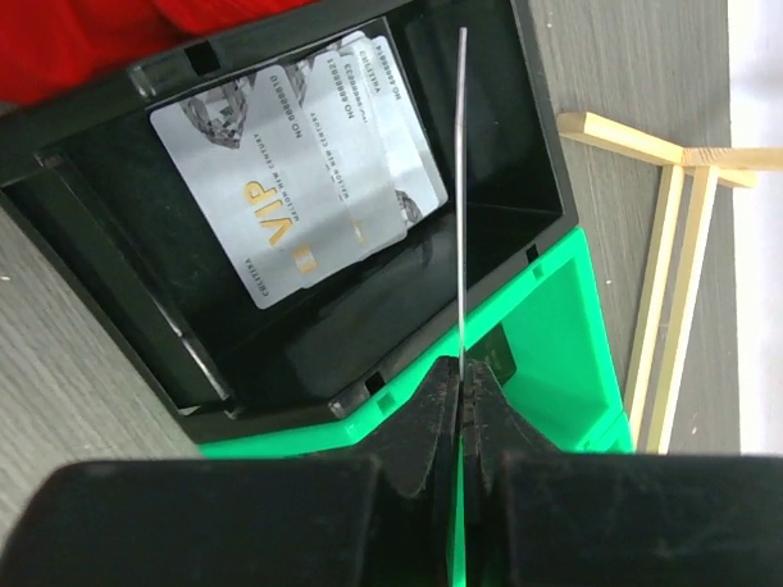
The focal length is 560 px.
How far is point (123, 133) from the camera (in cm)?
19.0
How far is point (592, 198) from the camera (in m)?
0.382
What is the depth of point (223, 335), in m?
0.227
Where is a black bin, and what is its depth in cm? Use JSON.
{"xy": [90, 256], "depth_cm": 16.4}
